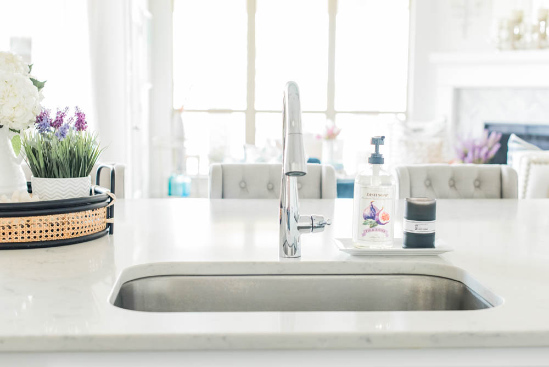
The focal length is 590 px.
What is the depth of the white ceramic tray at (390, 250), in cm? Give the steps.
Opposite edges: (337, 246), (451, 247)
Physical span ~ 22.0 cm
Apparent span = sqrt((451 - 337)**2 + (247 - 246)**2) = 114 px
Depth = focal length * physical span / apparent span = 590 * 22.0 / 114 = 113.9 cm
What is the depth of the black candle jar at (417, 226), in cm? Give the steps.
Opposite edges: (420, 198), (419, 248)
Physical span ~ 10.0 cm
Apparent span = sqrt((420 - 419)**2 + (248 - 198)**2) = 50 px
Depth = focal length * physical span / apparent span = 590 * 10.0 / 50 = 118.0 cm
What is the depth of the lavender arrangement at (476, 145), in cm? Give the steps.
Opposite edges: (457, 146), (500, 146)
Physical span ~ 30.8 cm
Apparent span = 500 - 457 = 43 px
Depth = focal length * physical span / apparent span = 590 * 30.8 / 43 = 422.6 cm
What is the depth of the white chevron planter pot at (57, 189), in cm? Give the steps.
Opposite edges: (31, 188), (91, 188)
Physical span ~ 12.6 cm
Apparent span = 91 - 31 = 60 px
Depth = focal length * physical span / apparent span = 590 * 12.6 / 60 = 123.9 cm
